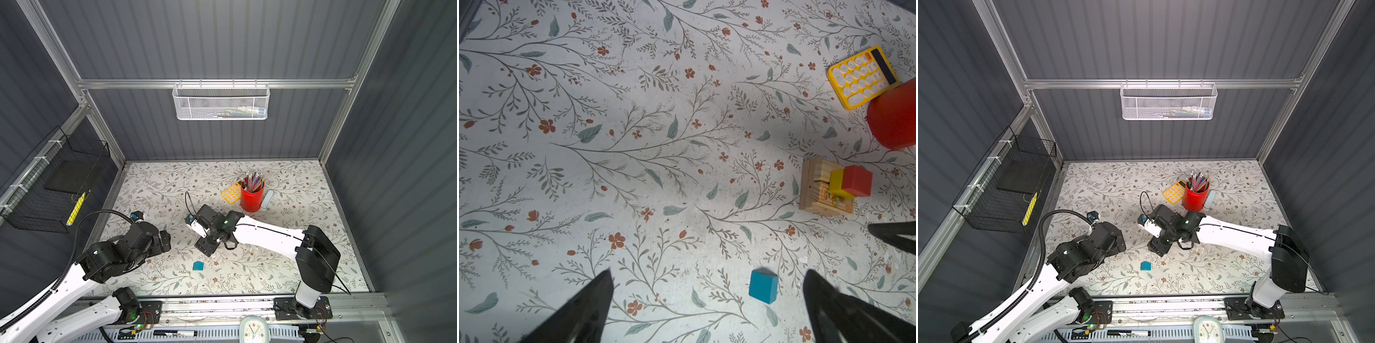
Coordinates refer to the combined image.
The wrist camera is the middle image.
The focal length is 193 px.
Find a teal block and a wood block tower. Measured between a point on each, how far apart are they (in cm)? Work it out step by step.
Teal block: at (763, 286), depth ~ 25.8 cm
Wood block tower: at (819, 193), depth ~ 26.8 cm
Offset across the image ~ 14.1 cm
Depth offset = 26.8 - 25.8 = 1.0 cm
Straight-line distance = sqrt(offset across the image**2 + depth offset**2) = sqrt(14.1**2 + 1.0**2) = 14.1 cm
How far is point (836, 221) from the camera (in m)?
0.316
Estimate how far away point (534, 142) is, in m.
0.241
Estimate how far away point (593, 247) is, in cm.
23.5
